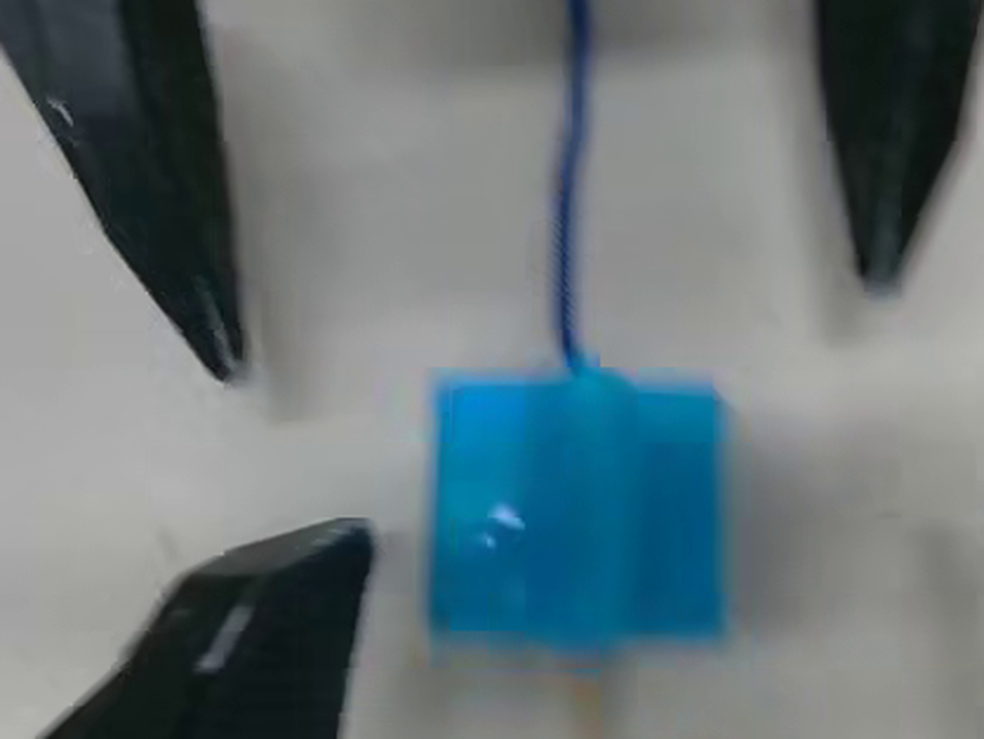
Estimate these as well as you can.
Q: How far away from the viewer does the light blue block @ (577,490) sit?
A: Around 10.0 cm.
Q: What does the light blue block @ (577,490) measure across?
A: Around 3.2 cm.
